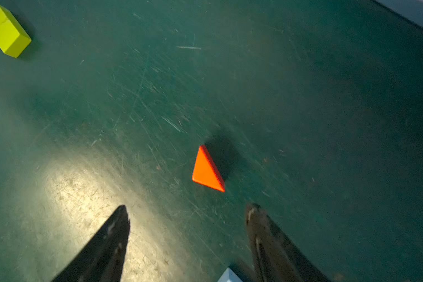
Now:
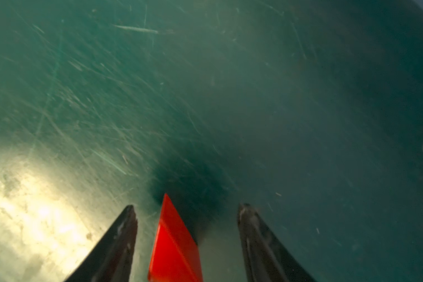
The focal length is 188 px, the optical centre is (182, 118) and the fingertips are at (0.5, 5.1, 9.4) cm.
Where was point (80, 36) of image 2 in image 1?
[158, 53]
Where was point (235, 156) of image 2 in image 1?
[249, 124]
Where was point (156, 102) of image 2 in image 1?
[199, 89]
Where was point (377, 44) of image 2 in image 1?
[358, 47]
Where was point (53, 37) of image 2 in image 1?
[144, 54]
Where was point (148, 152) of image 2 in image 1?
[193, 119]
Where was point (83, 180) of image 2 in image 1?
[156, 134]
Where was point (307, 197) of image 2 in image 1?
[303, 154]
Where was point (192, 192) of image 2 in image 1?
[220, 145]
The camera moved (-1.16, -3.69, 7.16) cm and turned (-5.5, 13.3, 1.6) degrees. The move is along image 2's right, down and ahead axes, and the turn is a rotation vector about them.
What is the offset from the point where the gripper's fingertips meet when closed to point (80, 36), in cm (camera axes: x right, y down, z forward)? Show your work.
Same point in image 1: (158, 53)
Lens distortion: small
With the camera's turn undone = (158, 53) rotated by (5.5, -13.3, -1.6) degrees = (107, 29)
Disparity in x = 107 - 80 = 27 px
Pixels from centre = 107 - 182 = -75 px
Depth = (focal length × move right - pixels from centre × move ahead) / disparity = (188 × (-1.16) - (-75) × 7.16) / 27 = (-218.08 - (-537)) / 27 = 318.92 / 27 = 11.8 cm
Right of the camera ≈ -6.4 cm
Down from the camera ≈ -4.8 cm
Offset = (right, down, depth) - fingertips = (-6.4, -4.8, 11.8) - (0.5, 5.1, 9.4) = (-6.9, -9.9, 2.4) cm
Is that point where the fingertips would close? no
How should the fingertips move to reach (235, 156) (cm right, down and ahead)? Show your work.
Same point in image 1: (249, 124)
Lens distortion: small
With the camera's turn undone = (249, 124) rotated by (5.5, -13.3, -1.6) degrees = (203, 105)
Disparity in y = 105 - 156 = -51 px
Pixels from centre = 105 - 118 = -13 px
Depth = (focal length × move down - pixels from centre × move ahead) / disparity = (188 × (-3.69) - (-13) × 7.16) / (-51) = (-693.72 - (-93.08)) / (-51) = -600.64 / (-51) = 11.8 cm
Right of the camera = (x - centre x) × depth / focal length = (235 - 182) × 11.8 / 188 = 3.3 cm
Down from the camera = (y - centre y) × depth / focal length = (156 - 118) × 11.8 / 188 = 2.4 cm
Offset = (right, down, depth) - fingertips = (3.3, 2.4, 11.8) - (0.5, 5.1, 9.4) = (2.8, -2.7, 2.4) cm
Is that point where the fingertips would close? no
